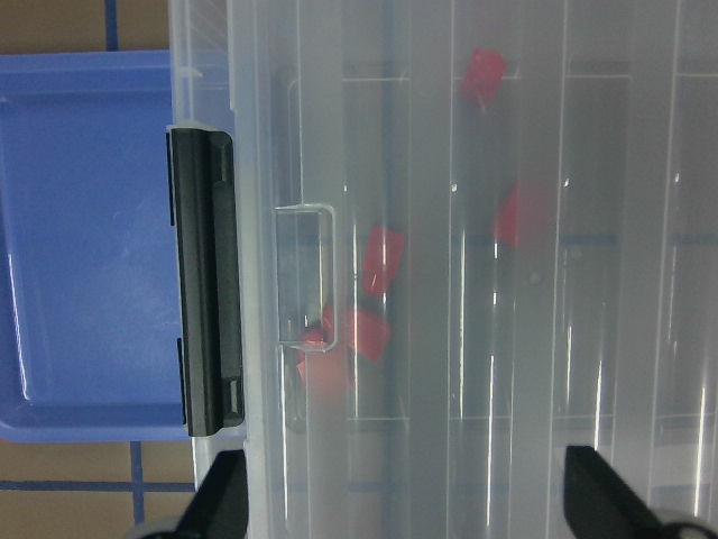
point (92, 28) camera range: 44.8 centimetres
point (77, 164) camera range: 46.2 centimetres
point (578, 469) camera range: 13.5 centimetres
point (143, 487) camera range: 50.4 centimetres
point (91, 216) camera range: 46.8 centimetres
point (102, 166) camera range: 46.2 centimetres
